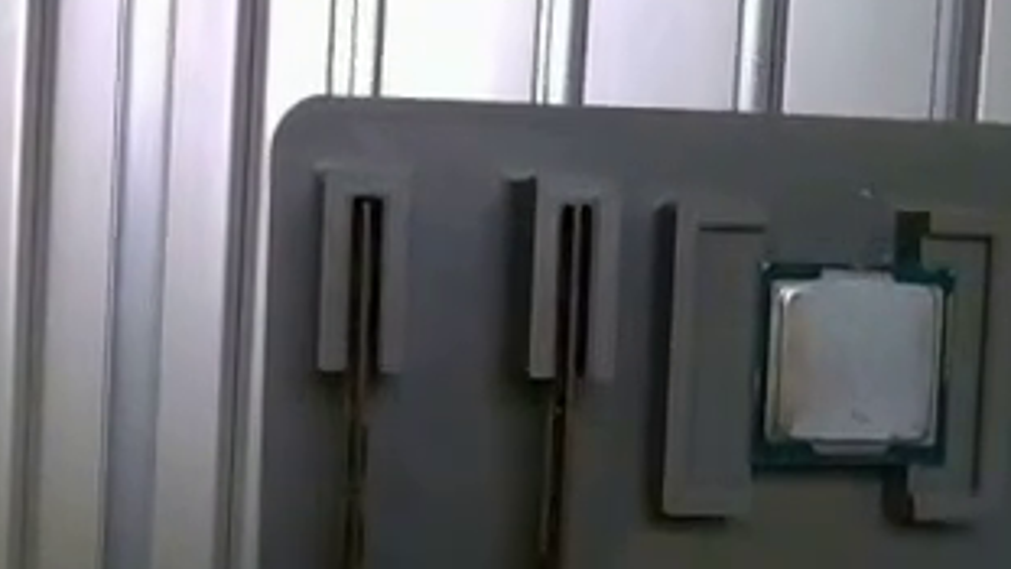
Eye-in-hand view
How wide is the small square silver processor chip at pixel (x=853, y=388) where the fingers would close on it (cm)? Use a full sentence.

To grasp the small square silver processor chip at pixel (x=853, y=388), the gripper must open about 3 cm.

